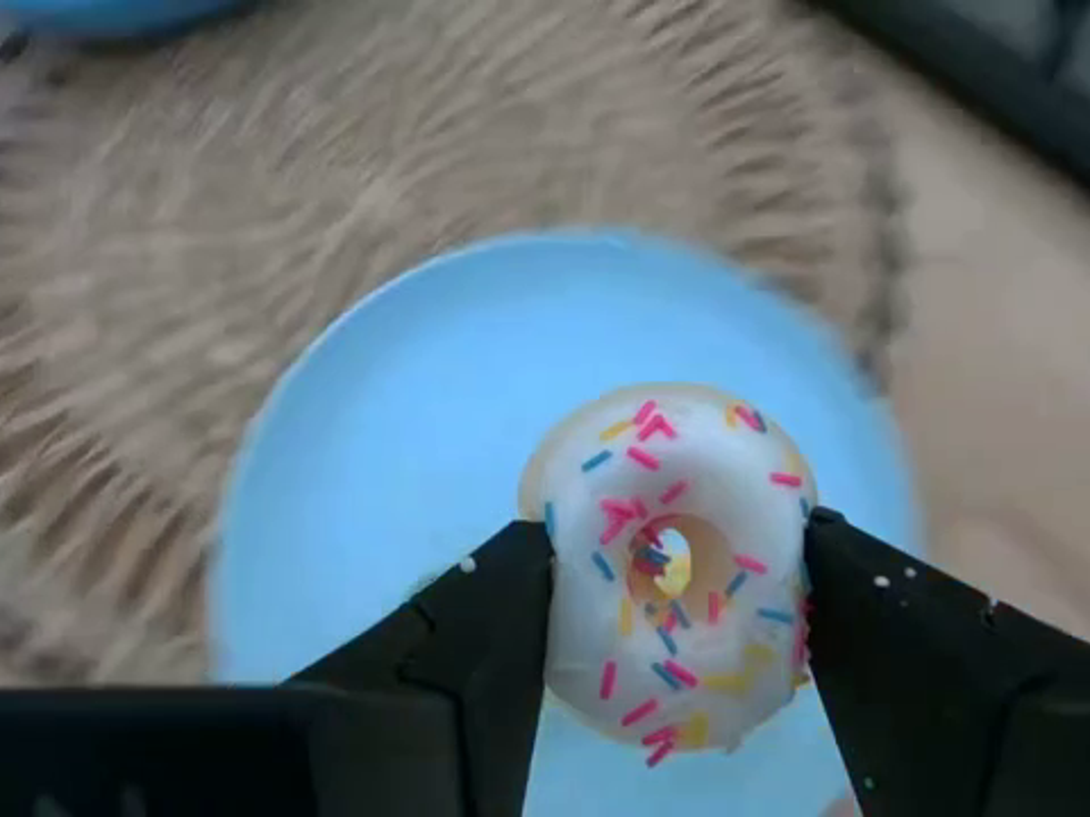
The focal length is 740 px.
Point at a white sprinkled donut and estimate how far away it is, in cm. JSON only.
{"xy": [666, 595], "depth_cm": 9.5}
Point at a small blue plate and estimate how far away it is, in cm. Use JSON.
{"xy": [375, 432], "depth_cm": 22.0}
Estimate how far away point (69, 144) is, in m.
0.283
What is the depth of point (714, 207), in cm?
26.5
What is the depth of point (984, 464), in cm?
22.6
